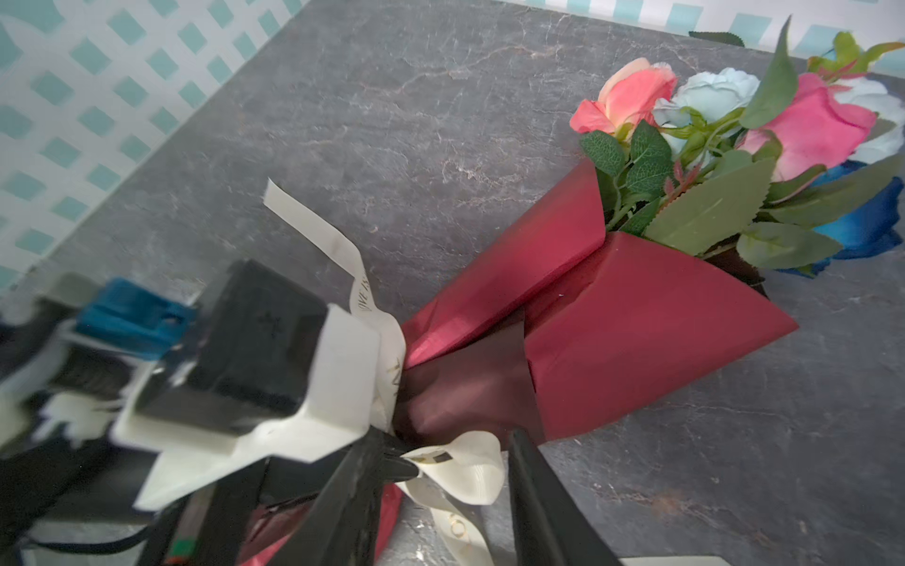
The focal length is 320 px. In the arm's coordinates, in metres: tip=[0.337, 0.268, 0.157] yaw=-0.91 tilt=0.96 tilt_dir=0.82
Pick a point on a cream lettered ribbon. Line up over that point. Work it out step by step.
Cream lettered ribbon: at (469, 472)
Going straight down, the gripper lands at: (472, 449)
Offset right in the picture ≈ -0.002 m
Offset up in the picture ≈ -0.010 m
Picture right, in the arm's axes = (cos(yaw), sin(yaw)) = (cos(-0.91), sin(-0.91)) = (0.614, -0.790)
Picture up, in the arm's axes = (-sin(yaw), cos(yaw)) = (0.790, 0.614)
Move = offset right · picture right + offset up · picture up = -0.002 · (0.614, -0.790) + (-0.010) · (0.790, 0.614) = (-0.009, -0.005) m
Goal = tip + move = (0.337, 0.268) + (-0.009, -0.005) = (0.328, 0.263) m
Distance to move = √((-0.009)² + (-0.005)²) = 0.010 m
Lined up before the move (within 0.02 m)? 0.010 < 0.02, so yes
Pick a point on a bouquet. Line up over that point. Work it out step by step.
Bouquet: at (736, 173)
Going straight down, the gripper lands at: (472, 449)
Offset right in the picture ≈ 0.157 m
Offset up in the picture ≈ 0.129 m
Picture right, in the arm's axes = (cos(yaw), sin(yaw)) = (cos(-0.91), sin(-0.91)) = (0.614, -0.790)
Picture up, in the arm's axes = (-sin(yaw), cos(yaw)) = (0.790, 0.614)
Move = offset right · picture right + offset up · picture up = 0.157 · (0.614, -0.790) + 0.129 · (0.790, 0.614) = (0.198, -0.045) m
Goal = tip + move = (0.337, 0.268) + (0.198, -0.045) = (0.535, 0.223) m
Distance to move = √(0.198² + (-0.045)²) = 0.203 m
Lined up before the move (within 0.02 m)? 0.203 ≥ 0.02, so no
